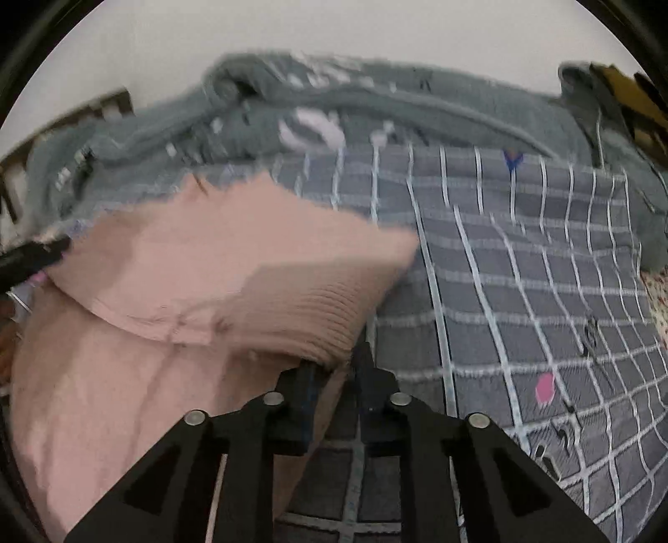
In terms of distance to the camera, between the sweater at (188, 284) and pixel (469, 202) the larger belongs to pixel (469, 202).
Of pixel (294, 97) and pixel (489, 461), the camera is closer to pixel (489, 461).
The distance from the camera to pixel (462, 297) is 16 centimeters.
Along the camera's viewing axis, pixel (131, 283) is 16 centimeters out.
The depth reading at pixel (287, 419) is 7 centimeters.
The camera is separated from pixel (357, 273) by 15 centimeters.
